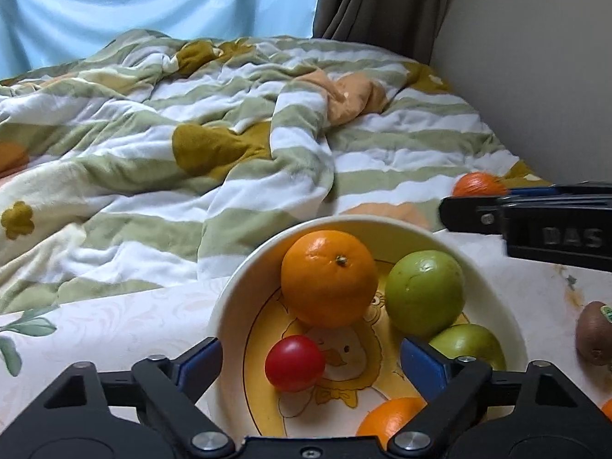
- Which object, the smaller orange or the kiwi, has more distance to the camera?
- The kiwi
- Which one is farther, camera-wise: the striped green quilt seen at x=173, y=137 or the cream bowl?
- The striped green quilt
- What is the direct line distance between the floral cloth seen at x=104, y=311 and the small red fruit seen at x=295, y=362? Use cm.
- 14.4 centimeters
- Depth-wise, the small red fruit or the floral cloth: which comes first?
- The small red fruit
